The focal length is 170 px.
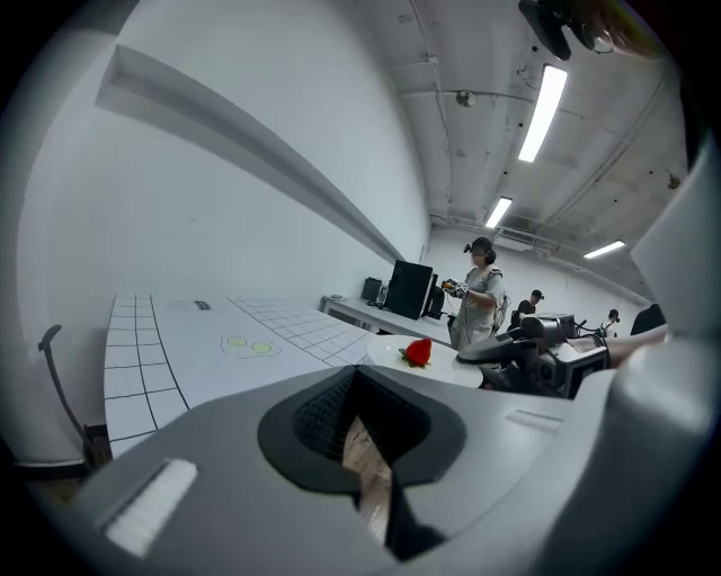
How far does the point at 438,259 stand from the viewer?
3.657 metres

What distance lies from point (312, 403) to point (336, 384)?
2.0cm

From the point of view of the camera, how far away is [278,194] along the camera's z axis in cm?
63.5

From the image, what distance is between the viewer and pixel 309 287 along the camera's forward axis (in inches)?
37.53

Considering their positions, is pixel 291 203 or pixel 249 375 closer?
pixel 249 375

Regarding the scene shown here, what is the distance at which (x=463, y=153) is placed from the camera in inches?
59.61

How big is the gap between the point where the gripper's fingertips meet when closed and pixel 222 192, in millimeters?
695

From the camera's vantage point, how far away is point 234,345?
0.364 meters

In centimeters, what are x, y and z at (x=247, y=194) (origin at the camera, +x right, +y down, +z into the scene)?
(-42.3, -34.8, 52.5)

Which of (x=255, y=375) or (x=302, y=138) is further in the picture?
(x=302, y=138)

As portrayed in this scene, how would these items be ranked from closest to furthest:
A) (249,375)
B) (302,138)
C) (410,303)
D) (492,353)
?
(492,353) < (249,375) < (302,138) < (410,303)

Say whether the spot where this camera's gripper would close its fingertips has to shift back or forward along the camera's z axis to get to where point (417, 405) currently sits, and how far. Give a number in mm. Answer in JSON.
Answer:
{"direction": "back", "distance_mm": 49}

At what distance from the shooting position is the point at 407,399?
0.218 ft

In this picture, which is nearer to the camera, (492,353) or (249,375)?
(492,353)

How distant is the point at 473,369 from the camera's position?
189 millimetres

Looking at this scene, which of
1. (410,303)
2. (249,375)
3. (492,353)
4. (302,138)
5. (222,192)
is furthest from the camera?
(410,303)

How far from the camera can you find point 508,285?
310.1cm

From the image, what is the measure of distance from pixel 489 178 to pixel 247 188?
2.671 meters

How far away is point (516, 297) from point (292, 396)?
458.2cm

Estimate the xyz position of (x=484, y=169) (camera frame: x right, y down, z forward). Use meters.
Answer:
(1.570, -1.474, 1.597)

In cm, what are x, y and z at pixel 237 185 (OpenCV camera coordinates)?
(-44.1, -36.5, 47.9)

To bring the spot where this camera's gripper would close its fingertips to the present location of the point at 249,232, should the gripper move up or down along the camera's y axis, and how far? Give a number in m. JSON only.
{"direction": "up", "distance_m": 0.265}

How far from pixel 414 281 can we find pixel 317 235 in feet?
2.575

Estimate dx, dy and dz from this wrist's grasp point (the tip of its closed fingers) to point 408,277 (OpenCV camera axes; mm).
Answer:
(370, -123, 1186)

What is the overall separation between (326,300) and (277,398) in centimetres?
107.0

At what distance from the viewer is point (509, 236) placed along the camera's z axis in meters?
2.841

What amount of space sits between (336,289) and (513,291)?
13.262 ft
